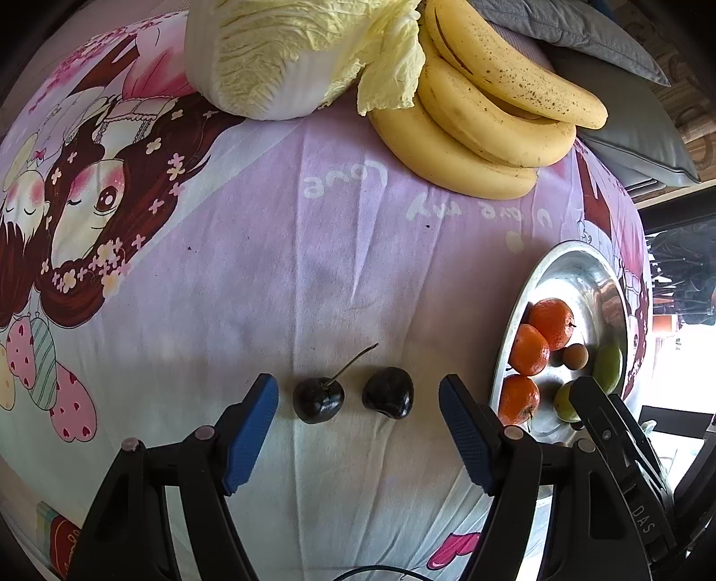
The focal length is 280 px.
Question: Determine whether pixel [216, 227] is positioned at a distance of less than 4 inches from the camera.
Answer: No

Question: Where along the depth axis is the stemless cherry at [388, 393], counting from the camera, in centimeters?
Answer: 18.8

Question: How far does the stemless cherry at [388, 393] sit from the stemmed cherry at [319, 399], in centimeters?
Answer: 4.8

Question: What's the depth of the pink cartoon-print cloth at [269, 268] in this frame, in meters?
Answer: 0.183

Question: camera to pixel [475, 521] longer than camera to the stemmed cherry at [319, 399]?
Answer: Yes

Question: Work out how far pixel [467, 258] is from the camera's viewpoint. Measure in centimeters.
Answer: 22.4

